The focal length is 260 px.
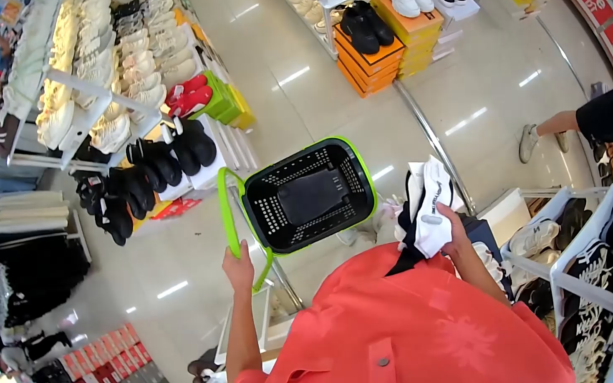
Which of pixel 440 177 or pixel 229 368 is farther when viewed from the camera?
pixel 440 177

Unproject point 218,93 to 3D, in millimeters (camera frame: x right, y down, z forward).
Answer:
(-438, -487, 1161)

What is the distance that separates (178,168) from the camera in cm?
112.3

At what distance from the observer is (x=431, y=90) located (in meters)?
1.53

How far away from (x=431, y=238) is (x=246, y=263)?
403mm

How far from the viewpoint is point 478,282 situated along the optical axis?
0.40 m

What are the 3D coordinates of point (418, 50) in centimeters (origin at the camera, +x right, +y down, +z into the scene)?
(56.9, -71.2, 106.1)

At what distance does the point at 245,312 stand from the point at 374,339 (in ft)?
1.06

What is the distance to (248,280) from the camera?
0.54 metres

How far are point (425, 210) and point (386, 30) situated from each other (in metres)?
0.88

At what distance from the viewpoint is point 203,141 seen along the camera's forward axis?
3.610ft

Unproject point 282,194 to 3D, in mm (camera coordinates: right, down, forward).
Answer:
(-131, 18, 1427)

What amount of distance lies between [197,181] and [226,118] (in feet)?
1.30

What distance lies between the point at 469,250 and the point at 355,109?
1.13 meters

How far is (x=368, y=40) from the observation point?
0.93 metres

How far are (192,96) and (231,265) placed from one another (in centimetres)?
92.0

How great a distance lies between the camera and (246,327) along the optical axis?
0.47 meters

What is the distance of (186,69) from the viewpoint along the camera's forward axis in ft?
3.70

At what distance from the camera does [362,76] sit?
4.001 ft
